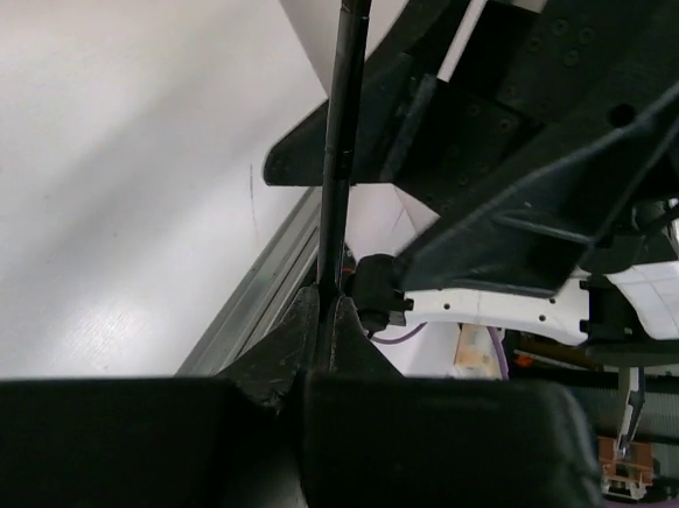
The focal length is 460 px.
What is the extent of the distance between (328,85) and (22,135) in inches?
17.85

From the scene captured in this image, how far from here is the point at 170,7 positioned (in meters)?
0.478

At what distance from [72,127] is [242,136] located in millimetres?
198

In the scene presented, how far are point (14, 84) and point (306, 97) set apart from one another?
0.377 meters

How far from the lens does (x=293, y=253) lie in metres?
0.621

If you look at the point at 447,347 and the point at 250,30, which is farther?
the point at 447,347

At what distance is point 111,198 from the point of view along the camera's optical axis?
411mm

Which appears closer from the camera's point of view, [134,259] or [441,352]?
[134,259]

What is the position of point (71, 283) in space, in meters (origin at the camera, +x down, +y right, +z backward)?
(0.025, -0.221, -0.378)

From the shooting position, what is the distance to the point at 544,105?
0.162 m

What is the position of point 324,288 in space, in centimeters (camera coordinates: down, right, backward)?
(1.1, -0.4, -14.1)

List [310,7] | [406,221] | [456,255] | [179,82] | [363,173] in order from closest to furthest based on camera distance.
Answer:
[456,255]
[363,173]
[179,82]
[310,7]
[406,221]

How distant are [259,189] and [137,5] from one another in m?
0.227

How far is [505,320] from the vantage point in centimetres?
49.3

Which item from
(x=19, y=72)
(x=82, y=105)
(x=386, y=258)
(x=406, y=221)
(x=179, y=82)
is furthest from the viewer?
(x=406, y=221)

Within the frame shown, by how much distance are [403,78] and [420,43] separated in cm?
1.4

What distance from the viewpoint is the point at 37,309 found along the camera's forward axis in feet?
1.168

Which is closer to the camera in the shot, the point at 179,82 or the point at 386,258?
the point at 179,82

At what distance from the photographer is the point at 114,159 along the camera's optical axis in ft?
1.364

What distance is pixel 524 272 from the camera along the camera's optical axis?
159 millimetres

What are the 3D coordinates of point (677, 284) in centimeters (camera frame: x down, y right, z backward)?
(2.3, 25.3, -33.6)

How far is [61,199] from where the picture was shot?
376 millimetres
